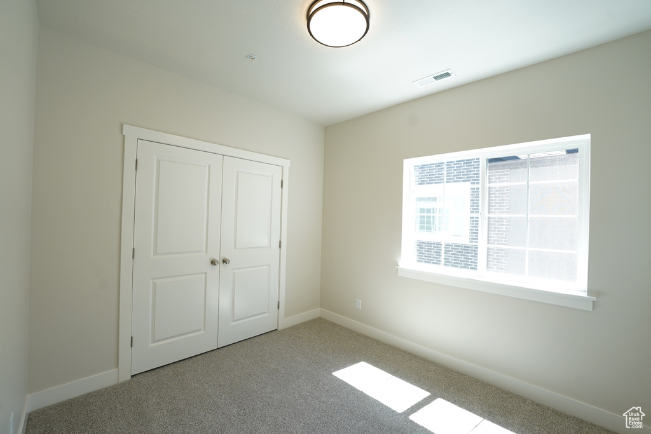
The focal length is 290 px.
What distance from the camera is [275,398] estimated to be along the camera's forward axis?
7.36 ft

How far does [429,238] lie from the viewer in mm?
3127

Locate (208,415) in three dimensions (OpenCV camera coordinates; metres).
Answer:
(-0.83, 1.41, 2.03)

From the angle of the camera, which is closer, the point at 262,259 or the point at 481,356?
the point at 481,356

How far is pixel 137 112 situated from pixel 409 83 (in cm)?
251

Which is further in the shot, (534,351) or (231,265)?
(231,265)

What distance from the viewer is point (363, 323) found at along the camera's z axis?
360 cm

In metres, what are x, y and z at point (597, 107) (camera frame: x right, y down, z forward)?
(2.01, -0.81, 2.10)

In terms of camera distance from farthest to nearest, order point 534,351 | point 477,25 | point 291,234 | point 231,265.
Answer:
point 291,234, point 231,265, point 534,351, point 477,25

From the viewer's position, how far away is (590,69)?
7.02 ft

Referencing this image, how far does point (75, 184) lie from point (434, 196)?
128 inches

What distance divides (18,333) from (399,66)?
3.24m

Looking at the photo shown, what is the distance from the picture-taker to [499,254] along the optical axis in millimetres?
2666

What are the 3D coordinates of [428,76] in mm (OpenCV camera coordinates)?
(952, -1295, 2631)

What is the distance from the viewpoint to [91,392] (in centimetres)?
225

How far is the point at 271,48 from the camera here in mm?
2268

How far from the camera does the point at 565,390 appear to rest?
2.18m

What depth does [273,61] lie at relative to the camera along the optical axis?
246 cm

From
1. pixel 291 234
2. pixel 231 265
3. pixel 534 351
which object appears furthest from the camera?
pixel 291 234

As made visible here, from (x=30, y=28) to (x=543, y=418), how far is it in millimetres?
4310

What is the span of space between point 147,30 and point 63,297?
2.10m

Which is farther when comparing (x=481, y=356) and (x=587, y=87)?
(x=481, y=356)

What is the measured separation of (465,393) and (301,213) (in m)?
2.61
